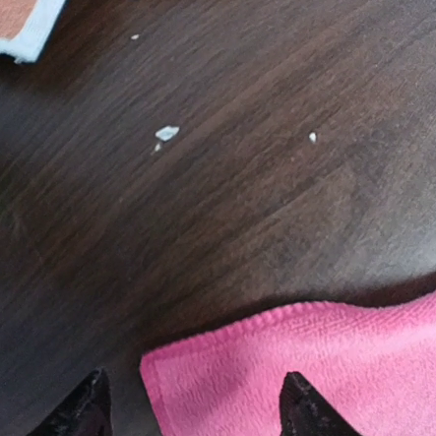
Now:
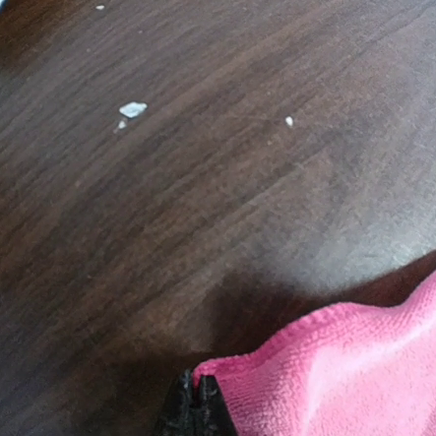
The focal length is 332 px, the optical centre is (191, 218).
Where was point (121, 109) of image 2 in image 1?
[157, 133]
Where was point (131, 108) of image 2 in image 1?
[165, 132]
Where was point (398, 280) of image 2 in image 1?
[418, 289]
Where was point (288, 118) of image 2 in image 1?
[312, 134]
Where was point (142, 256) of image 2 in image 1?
[175, 263]
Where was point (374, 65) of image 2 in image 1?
[403, 73]
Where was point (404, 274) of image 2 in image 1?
[427, 283]
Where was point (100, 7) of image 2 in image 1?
[135, 37]
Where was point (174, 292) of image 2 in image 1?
[202, 295]
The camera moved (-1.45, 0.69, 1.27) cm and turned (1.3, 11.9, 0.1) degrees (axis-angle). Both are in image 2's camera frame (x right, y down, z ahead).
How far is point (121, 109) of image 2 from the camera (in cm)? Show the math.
In image 1: (157, 133)
Lens distortion: too large to triangulate
Depth ~ 10.4 cm
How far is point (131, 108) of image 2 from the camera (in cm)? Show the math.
In image 1: (165, 132)
Lens distortion: too large to triangulate
Depth ~ 10.4 cm
